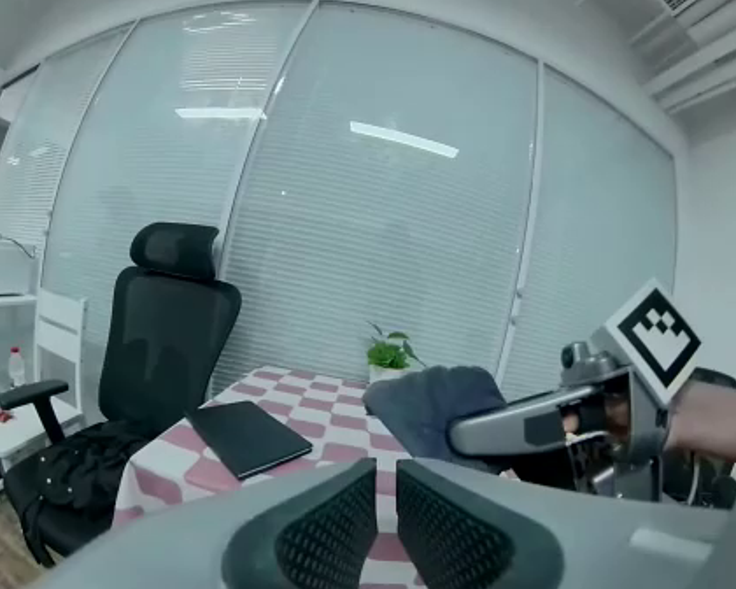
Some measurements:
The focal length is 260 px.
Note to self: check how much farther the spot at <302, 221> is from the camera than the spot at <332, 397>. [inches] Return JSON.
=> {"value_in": 9.1}
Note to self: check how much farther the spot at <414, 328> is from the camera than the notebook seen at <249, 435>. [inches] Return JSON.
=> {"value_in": 20.6}
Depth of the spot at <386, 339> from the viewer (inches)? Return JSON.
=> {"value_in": 36.2}
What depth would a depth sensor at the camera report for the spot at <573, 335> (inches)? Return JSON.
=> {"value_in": 36.6}
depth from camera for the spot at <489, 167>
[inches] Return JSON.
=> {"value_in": 37.7}
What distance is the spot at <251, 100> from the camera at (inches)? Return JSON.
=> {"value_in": 36.2}
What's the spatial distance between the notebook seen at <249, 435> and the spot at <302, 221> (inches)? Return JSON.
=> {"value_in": 28.6}
